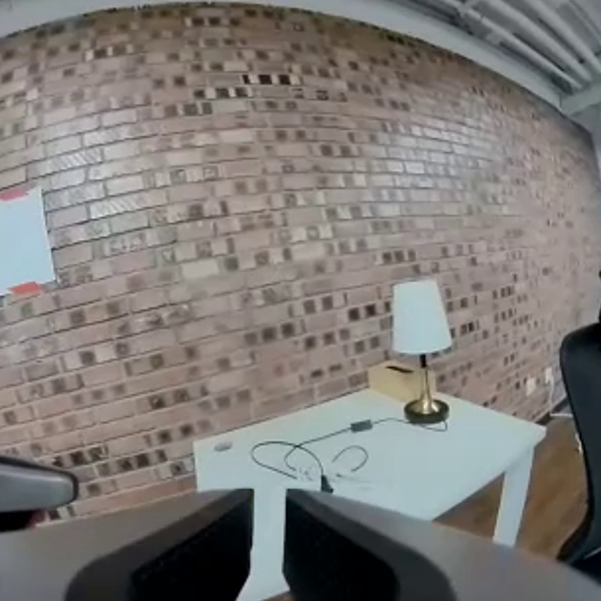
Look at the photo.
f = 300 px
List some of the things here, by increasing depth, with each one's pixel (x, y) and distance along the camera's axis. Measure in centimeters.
- white table lamp: [420, 320], 70.2 cm
- wooden box: [400, 381], 92.5 cm

